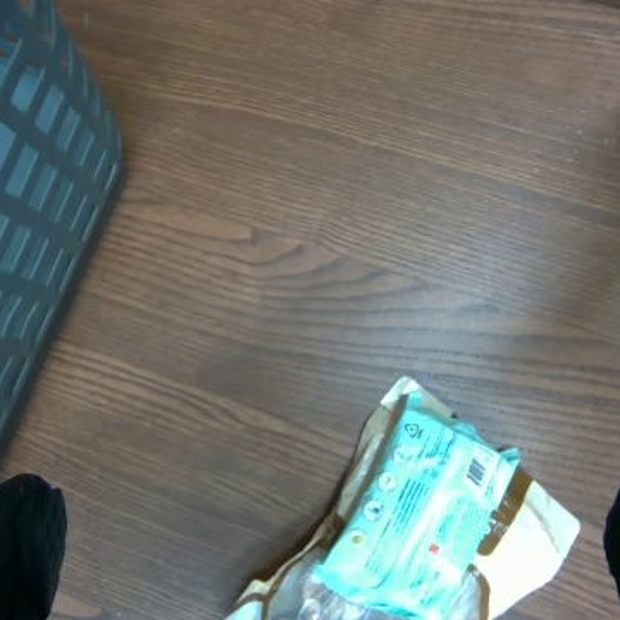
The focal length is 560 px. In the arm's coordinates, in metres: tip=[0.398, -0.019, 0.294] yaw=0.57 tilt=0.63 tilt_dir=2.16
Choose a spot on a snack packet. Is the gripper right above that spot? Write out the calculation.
Snack packet: pixel (446, 534)
Spot straight below the gripper: (328, 435)
Error right in the image ≈ 0.071 m
Error up in the image ≈ -0.055 m
Image right, in the arm's axes = (cos(yaw), sin(yaw)) = (cos(0.57), sin(0.57)) = (0.842, 0.540)
Image up, in the arm's axes = (-sin(yaw), cos(yaw)) = (-0.540, 0.842)
Move = error right × image right + error up × image up = 0.071 × (0.842, 0.540) + (-0.055) × (-0.540, 0.842) = (0.089, -0.008) m
New position = tip + move = (0.398, -0.019) + (0.089, -0.008) = (0.487, -0.027) m
Length of the move = √(0.089² + (-0.008)²) = 0.089 m
Lined up (within 0.02 m)? 0.089 ≥ 0.02, so no
